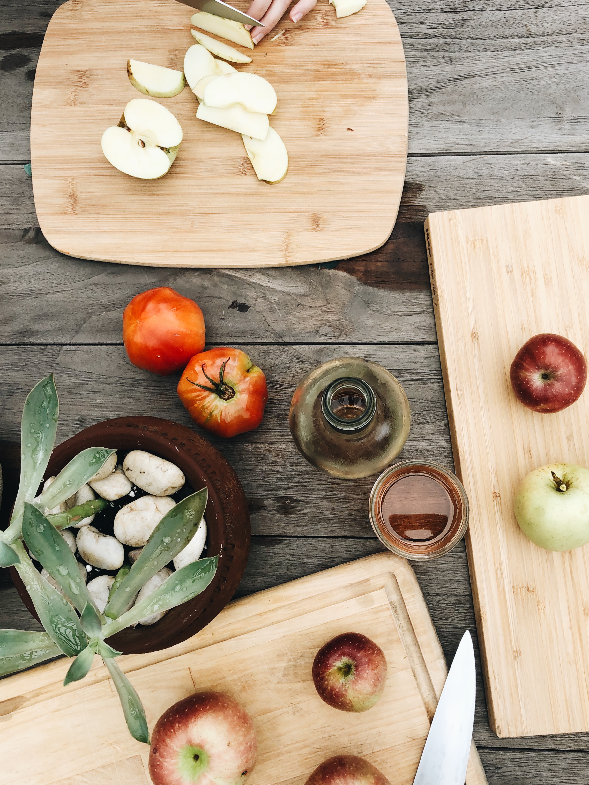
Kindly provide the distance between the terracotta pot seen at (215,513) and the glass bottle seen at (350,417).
It comes to 12.4 cm.

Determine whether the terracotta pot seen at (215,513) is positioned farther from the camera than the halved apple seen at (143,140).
No.

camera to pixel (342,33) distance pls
Depth: 64.0 cm.

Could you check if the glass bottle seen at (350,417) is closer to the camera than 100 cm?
Yes.

